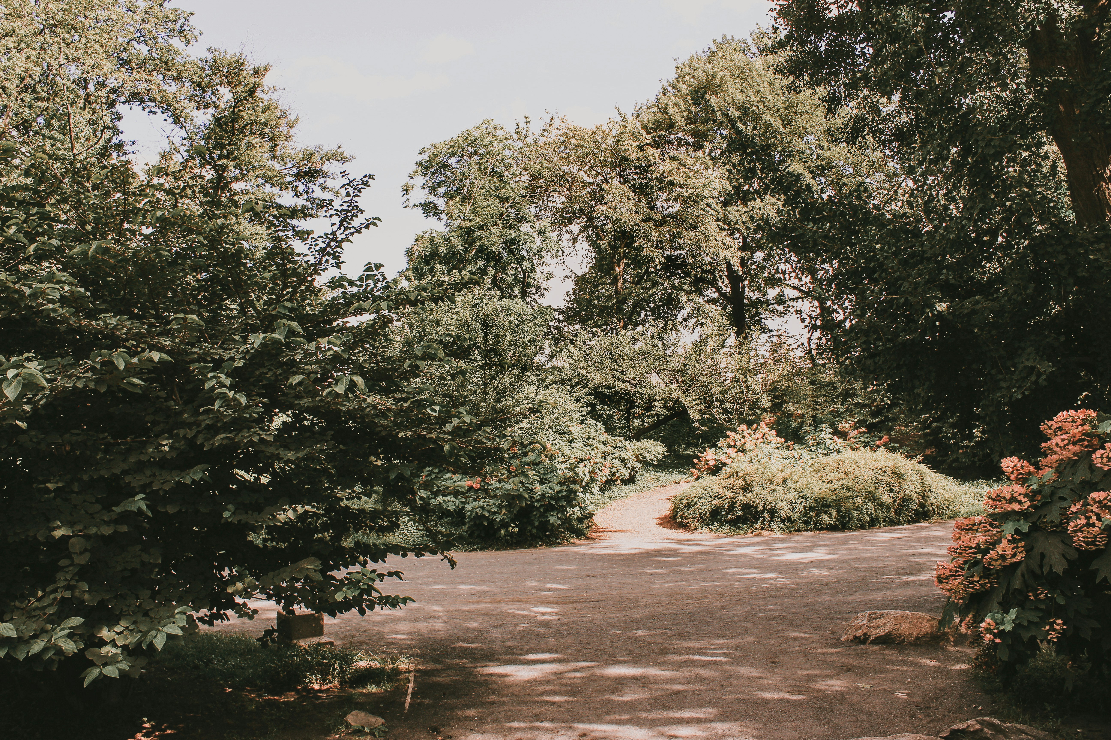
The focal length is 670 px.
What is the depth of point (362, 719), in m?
3.943
